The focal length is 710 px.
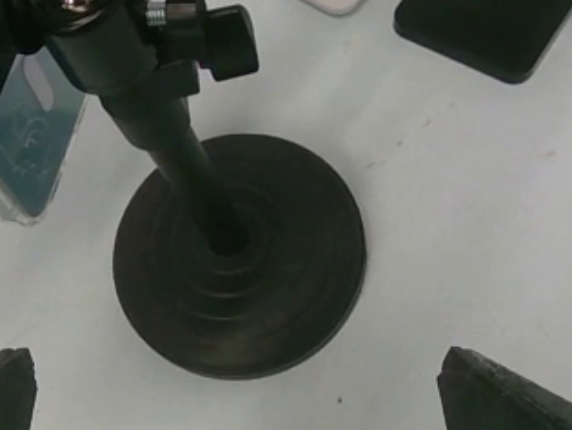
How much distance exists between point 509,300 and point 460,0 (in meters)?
0.14

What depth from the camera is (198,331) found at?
0.29m

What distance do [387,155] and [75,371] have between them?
0.560 feet

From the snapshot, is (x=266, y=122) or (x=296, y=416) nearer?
(x=296, y=416)

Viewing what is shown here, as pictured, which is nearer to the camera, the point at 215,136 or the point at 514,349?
the point at 514,349

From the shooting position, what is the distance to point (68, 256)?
1.083ft

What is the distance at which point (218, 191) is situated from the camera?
0.856 ft

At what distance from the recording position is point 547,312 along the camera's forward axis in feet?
0.95

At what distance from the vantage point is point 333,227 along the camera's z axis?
0.31 m

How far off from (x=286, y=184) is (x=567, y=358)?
0.14 metres

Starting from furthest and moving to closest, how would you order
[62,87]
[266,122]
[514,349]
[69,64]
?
1. [266,122]
2. [514,349]
3. [62,87]
4. [69,64]

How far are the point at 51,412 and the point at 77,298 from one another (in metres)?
0.05

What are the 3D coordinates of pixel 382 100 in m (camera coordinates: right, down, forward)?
(0.044, -0.052, 0.339)

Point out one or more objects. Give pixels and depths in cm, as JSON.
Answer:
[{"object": "phone stand", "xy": [178, 144], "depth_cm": 21.7}]

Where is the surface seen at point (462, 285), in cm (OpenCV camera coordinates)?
(7.3, 3.0, 29.9)

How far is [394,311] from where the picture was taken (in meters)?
0.30

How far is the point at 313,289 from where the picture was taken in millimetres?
298

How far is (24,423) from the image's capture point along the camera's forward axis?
5.47 inches
